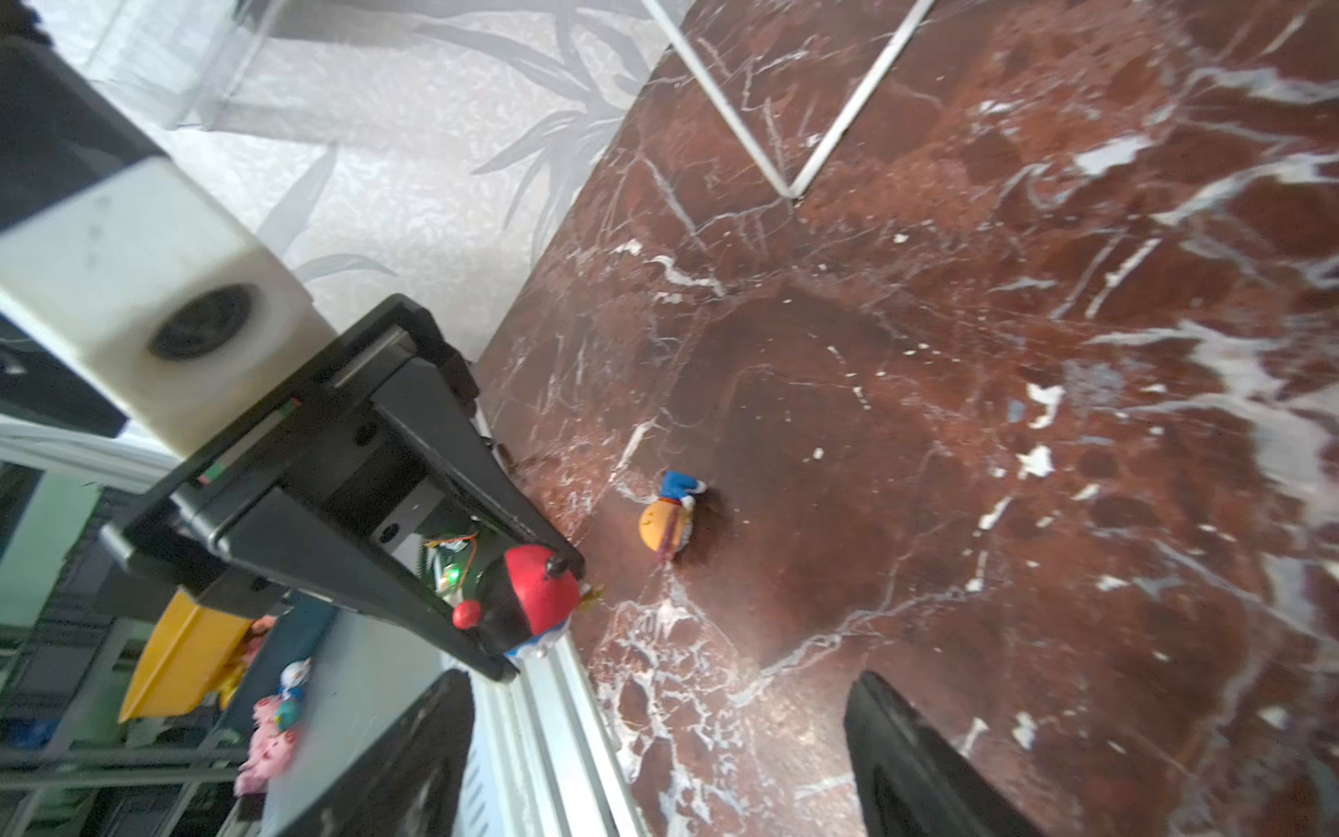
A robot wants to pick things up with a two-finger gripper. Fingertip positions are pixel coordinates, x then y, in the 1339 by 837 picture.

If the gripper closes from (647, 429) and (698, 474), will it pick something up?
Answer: No

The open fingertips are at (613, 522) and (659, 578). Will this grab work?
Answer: No

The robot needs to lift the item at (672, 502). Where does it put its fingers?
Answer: [[656, 606], [697, 442]]

